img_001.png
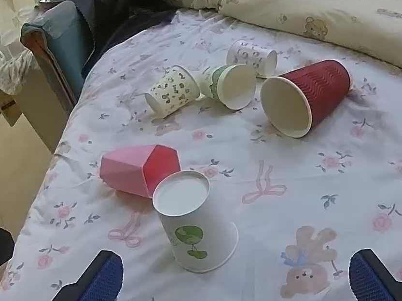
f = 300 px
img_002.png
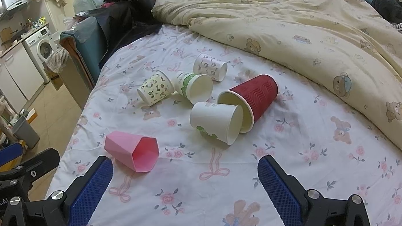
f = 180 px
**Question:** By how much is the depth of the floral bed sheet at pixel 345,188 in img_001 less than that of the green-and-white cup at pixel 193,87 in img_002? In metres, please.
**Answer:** 0.066 metres

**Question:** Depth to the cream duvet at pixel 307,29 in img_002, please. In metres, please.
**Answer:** 0.435 metres

